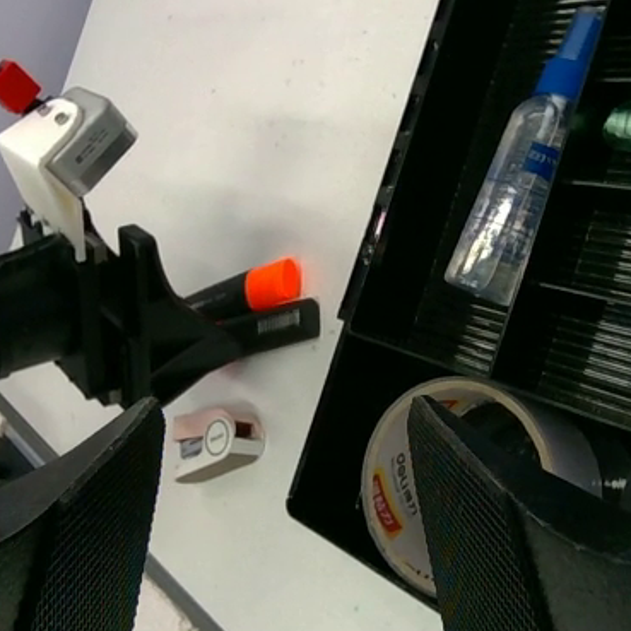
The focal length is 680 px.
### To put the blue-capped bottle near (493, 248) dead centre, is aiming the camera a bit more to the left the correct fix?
no

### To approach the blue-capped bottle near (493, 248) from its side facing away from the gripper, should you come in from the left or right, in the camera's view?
right

